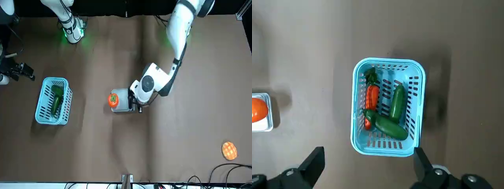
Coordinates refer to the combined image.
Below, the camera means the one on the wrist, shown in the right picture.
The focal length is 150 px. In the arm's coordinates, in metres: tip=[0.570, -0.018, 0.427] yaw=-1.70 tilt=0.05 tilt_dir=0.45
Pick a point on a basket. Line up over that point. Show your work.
Basket: pixel (386, 60)
Spot straight below the gripper: (379, 100)
Gap right in the picture ≈ 0.022 m
Gap up in the picture ≈ 0.126 m
Picture right, in the arm's axes = (cos(yaw), sin(yaw)) = (cos(-1.70), sin(-1.70)) = (-0.129, -0.992)
Picture up, in the arm's axes = (-sin(yaw), cos(yaw)) = (0.992, -0.129)
Move = gap right · picture right + gap up · picture up = 0.022 · (-0.129, -0.992) + 0.126 · (0.992, -0.129) = (0.122, -0.038) m
Target = tip + move = (0.570, -0.018) + (0.122, -0.038) = (0.692, -0.056) m
Distance to move = √(0.122² + (-0.038)²) = 0.128 m
Lined up to begin with (within 0.02 m)? 0.128 ≥ 0.02, so no
